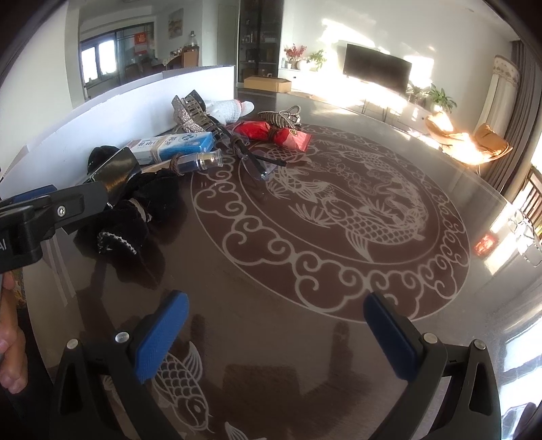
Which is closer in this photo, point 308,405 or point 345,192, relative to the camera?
point 308,405

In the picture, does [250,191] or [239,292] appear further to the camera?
[250,191]

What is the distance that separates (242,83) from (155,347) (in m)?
3.81

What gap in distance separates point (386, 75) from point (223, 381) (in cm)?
309.6

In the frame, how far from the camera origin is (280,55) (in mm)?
2302

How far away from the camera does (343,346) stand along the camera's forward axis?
4.34 inches

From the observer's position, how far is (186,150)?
21.0cm

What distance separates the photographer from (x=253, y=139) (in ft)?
0.91

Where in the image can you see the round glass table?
(339,271)

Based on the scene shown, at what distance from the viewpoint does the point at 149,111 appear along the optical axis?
250mm

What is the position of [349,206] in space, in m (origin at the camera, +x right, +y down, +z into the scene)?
(0.073, -0.025, 0.194)

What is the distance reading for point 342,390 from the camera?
91mm

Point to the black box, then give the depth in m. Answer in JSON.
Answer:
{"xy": [115, 169], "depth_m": 0.130}

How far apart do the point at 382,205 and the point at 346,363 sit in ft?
0.53

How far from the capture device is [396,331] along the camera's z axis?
0.231 ft

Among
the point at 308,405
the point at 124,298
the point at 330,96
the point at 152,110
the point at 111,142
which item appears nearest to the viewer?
the point at 308,405

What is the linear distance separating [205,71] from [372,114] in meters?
2.69

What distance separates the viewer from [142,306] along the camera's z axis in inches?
4.61

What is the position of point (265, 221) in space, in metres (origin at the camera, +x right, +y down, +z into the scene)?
(-0.008, -0.009, 0.175)
